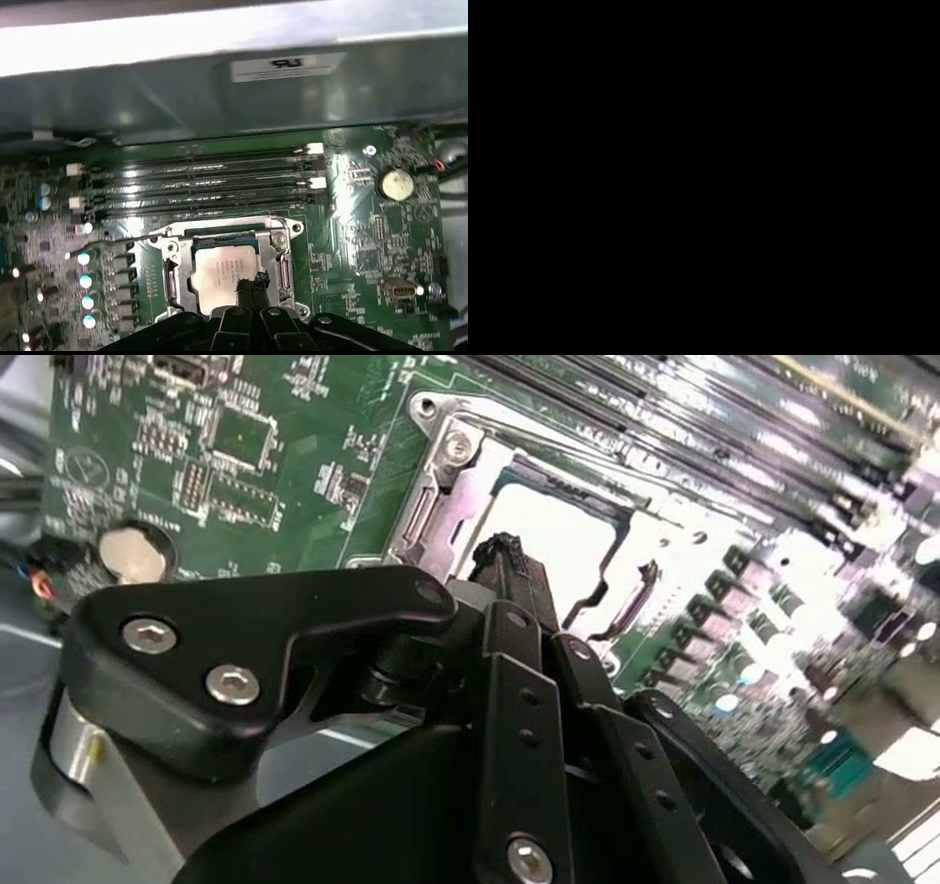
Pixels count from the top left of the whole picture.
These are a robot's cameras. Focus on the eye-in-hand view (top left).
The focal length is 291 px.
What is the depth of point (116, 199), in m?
0.193
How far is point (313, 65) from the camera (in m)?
0.082
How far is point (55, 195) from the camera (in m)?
0.195
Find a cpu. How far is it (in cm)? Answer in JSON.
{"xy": [216, 268], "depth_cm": 18.5}
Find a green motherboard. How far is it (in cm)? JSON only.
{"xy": [359, 242], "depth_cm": 19.2}
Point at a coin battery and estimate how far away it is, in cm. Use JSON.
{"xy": [396, 184], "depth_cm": 18.5}
